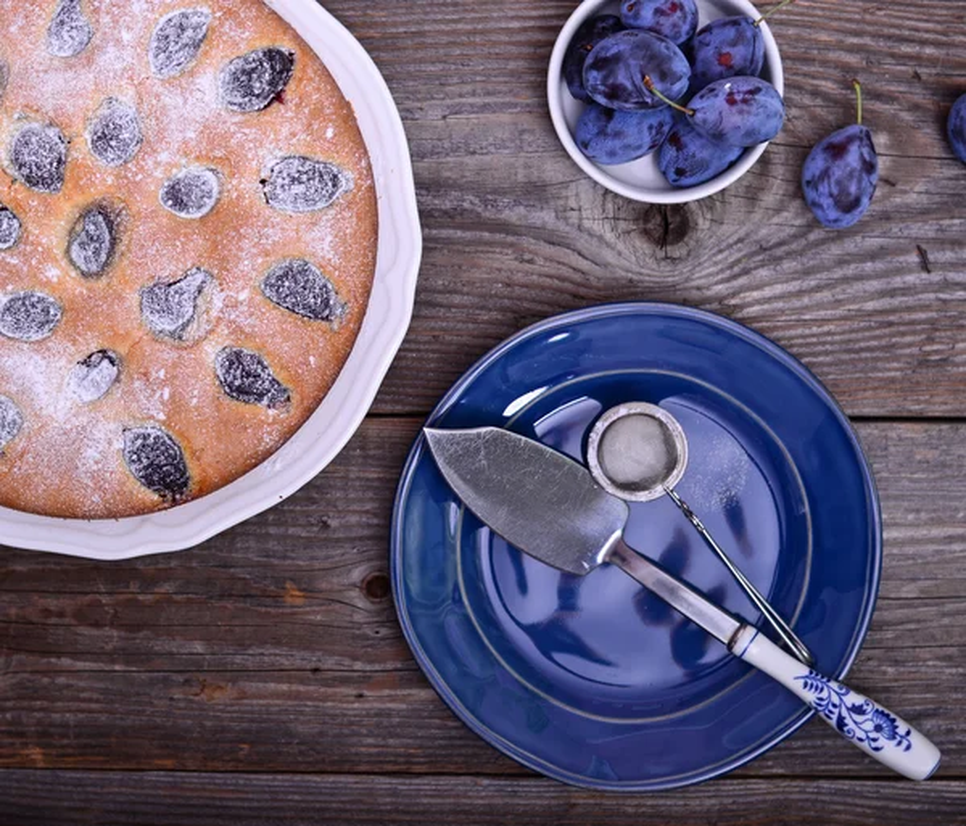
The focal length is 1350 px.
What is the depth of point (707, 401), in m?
0.59
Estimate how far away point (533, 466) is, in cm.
57.9
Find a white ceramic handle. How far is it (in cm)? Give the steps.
Location: (844, 709)
Edges: (736, 636), (934, 770)
Apparent size = sqrt((934 - 736)**2 + (770 - 636)**2) = 239 px
Real size ~ 10.2 cm
Distance = focal length * real size / apparent size = 1350 * 10.2 / 239 = 57.6 cm
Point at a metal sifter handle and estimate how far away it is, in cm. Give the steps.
Location: (747, 585)
Edges: (665, 487), (812, 665)
Apparent size = sqrt((812 - 665)**2 + (665 - 487)**2) = 231 px
Real size ~ 10.0 cm
Distance = focal length * real size / apparent size = 1350 * 10.0 / 231 = 58.4 cm
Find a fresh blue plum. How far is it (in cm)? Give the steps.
Location: (841, 176)
Edges: (828, 226), (855, 124)
Apparent size = sqrt((855 - 828)**2 + (226 - 124)**2) = 106 px
Real size ~ 4.4 cm
Distance = focal length * real size / apparent size = 1350 * 4.4 / 106 = 56.0 cm
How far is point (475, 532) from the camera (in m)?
0.59
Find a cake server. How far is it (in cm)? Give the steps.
Location: (594, 540)
Edges: (425, 433), (937, 767)
Apparent size = sqrt((937 - 425)**2 + (767 - 433)**2) = 611 px
Real size ~ 26.2 cm
Distance = focal length * real size / apparent size = 1350 * 26.2 / 611 = 57.9 cm
